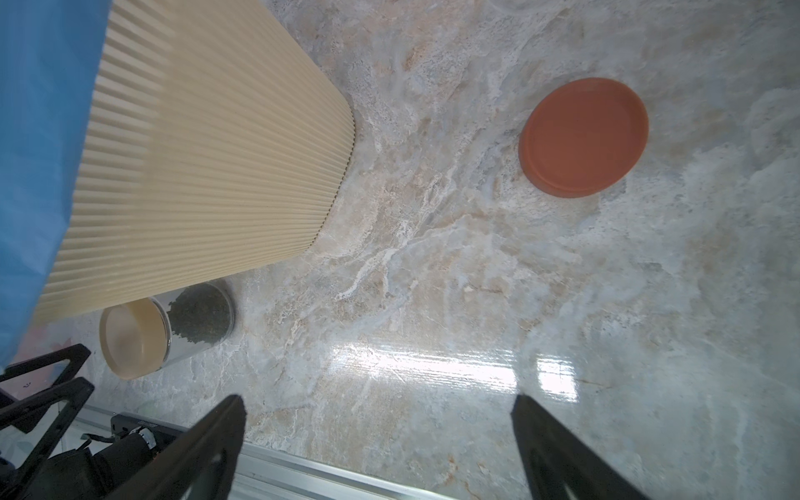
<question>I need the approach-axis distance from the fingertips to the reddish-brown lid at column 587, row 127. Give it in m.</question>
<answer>~0.171 m</answer>
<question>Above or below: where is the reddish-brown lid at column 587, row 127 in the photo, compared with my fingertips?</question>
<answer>above</answer>
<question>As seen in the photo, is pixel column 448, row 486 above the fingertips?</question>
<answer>no</answer>
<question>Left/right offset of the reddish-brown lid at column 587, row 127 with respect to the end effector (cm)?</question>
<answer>15.6 cm right</answer>
